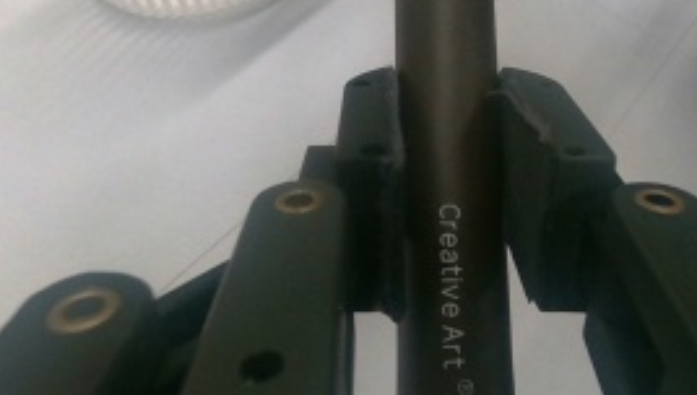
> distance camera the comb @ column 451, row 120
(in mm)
about 91 mm
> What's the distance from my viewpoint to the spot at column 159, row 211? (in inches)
about 9.0 in
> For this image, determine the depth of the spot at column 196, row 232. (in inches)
about 8.8 in
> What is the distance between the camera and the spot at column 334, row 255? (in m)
about 0.070 m
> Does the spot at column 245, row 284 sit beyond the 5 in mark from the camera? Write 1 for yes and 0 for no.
0
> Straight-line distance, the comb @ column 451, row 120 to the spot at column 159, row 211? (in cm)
about 16.5 cm
